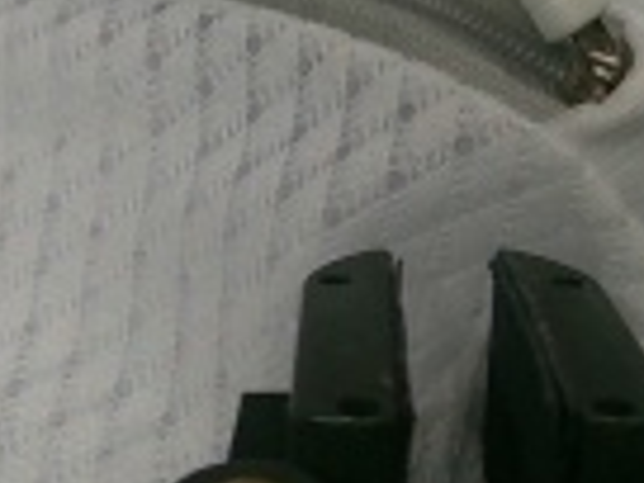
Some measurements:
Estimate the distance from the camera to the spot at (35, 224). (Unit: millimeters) 114
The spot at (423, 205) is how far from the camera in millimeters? 108
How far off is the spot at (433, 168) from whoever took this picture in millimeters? 108
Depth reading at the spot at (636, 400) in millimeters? 72
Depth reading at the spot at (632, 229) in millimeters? 103
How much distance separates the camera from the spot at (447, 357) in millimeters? 99
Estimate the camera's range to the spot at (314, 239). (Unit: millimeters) 108
